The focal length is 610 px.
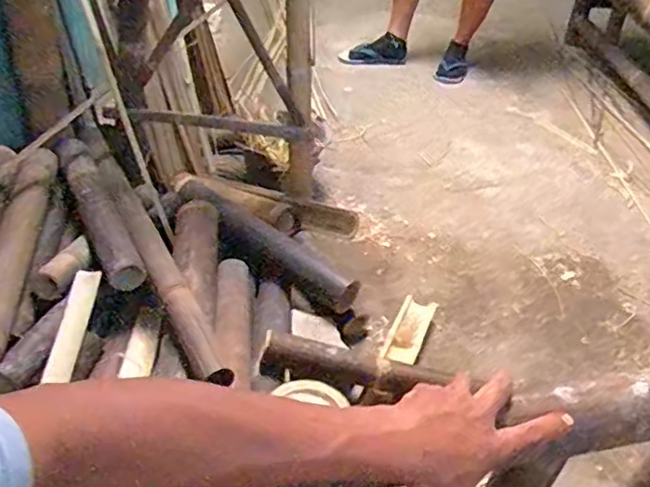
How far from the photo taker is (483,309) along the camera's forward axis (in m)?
1.344

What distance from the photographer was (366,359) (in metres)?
1.053

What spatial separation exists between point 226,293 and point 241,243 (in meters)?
0.127

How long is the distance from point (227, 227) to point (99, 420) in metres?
0.937

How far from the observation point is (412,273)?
140.8 cm

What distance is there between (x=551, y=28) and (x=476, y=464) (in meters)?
2.420

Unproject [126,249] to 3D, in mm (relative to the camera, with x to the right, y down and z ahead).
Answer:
(-353, 11, 1080)

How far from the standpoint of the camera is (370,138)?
192.3 centimetres

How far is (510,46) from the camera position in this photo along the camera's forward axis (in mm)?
2412

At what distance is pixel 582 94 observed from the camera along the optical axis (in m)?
2.280

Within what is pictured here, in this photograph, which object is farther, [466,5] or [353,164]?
[466,5]

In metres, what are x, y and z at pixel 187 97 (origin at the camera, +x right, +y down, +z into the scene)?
(-0.343, -0.365, 1.511)

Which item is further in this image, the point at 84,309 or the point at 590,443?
the point at 84,309

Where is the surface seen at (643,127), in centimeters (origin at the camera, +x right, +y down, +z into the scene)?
(112.3, -40.8, 214.6)

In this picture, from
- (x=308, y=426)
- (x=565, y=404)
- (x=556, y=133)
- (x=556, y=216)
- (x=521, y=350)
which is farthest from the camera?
(x=556, y=133)

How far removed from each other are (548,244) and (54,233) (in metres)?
1.150

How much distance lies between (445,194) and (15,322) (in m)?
1.141

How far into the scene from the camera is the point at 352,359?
1.049m

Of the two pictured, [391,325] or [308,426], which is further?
[391,325]

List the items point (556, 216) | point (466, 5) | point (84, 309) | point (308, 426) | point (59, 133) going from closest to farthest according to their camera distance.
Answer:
point (308, 426) → point (84, 309) → point (59, 133) → point (556, 216) → point (466, 5)

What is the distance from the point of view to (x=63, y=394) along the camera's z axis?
1.134ft

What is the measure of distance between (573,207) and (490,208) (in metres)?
0.235

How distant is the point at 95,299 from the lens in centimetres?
102.2
